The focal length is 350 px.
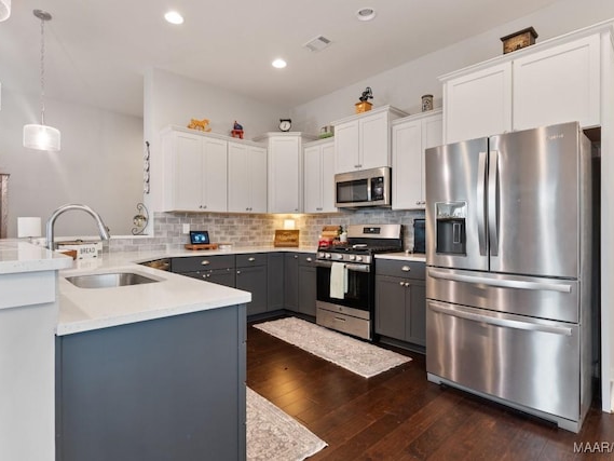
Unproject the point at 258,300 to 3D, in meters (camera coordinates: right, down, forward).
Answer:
(-0.59, 0.85, 4.26)

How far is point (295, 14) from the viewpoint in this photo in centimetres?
310

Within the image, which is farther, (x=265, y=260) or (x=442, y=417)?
(x=265, y=260)

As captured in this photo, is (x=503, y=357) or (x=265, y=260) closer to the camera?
(x=503, y=357)

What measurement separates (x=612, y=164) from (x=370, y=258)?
1.94m

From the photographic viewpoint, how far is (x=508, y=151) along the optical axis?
2275mm

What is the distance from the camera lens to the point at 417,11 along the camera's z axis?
10.1 ft

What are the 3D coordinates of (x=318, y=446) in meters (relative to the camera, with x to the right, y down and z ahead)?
(0.06, 1.15, 1.89)

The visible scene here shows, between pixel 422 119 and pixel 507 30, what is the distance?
103cm

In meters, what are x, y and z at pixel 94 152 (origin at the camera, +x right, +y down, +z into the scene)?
(-3.46, -1.26, 5.66)

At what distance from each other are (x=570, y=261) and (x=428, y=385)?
4.16 feet

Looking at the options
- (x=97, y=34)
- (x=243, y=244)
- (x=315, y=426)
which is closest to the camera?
(x=315, y=426)

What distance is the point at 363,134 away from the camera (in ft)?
13.2

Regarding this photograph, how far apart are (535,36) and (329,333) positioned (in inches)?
124

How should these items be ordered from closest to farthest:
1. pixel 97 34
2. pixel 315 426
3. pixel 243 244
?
pixel 315 426, pixel 97 34, pixel 243 244

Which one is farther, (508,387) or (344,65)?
(344,65)

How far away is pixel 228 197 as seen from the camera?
4490 mm

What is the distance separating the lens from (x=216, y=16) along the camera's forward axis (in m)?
3.11

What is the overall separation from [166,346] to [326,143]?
3810 millimetres

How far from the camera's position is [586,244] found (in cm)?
220

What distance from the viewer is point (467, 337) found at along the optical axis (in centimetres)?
244

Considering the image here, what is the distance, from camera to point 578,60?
232 cm

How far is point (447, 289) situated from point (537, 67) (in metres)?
1.66
